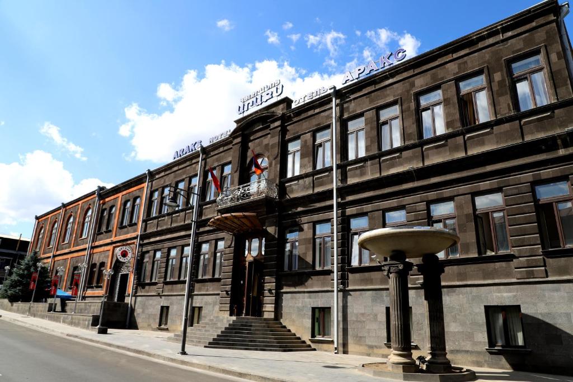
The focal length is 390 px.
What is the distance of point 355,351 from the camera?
1616cm

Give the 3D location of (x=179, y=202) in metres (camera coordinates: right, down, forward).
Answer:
(-7.99, 0.83, 29.42)

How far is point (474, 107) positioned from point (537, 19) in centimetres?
365

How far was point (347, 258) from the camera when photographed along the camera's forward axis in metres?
17.7

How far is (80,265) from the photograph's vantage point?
1409 inches

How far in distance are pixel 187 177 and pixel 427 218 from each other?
1871 centimetres

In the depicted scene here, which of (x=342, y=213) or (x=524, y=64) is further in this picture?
(x=342, y=213)

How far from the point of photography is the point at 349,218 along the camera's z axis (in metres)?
18.3

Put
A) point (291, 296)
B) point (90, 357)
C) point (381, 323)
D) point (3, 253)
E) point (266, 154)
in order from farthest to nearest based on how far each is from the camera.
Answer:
point (3, 253)
point (266, 154)
point (291, 296)
point (381, 323)
point (90, 357)

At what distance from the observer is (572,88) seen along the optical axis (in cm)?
1334

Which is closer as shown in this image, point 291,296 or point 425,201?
point 425,201

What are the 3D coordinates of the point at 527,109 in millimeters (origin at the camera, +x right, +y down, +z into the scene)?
(8675, -2935, 14180)

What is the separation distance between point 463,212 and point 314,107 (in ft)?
32.8

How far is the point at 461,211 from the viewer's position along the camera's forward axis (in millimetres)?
14750

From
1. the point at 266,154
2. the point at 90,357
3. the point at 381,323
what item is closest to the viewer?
the point at 90,357

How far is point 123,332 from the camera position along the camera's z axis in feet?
79.0

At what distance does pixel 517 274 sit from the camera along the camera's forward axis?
12875 millimetres

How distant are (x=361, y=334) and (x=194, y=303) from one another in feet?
39.4

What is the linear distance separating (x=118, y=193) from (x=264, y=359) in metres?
27.1

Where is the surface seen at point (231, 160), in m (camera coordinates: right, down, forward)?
(-3.58, -1.96, 25.64)

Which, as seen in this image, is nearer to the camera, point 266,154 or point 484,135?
point 484,135

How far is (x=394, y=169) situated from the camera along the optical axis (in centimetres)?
1709

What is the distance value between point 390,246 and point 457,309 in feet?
14.5
